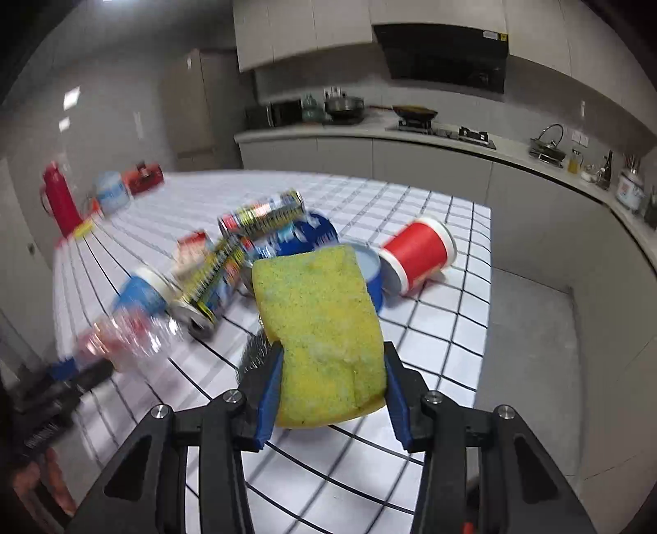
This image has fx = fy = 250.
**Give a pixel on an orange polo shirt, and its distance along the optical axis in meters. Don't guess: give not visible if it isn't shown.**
not visible

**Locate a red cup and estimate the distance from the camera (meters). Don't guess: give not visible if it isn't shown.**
(418, 254), 0.239 m

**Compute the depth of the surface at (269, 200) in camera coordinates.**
About 0.360 m.

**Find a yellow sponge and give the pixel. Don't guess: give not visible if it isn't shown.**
(320, 328)

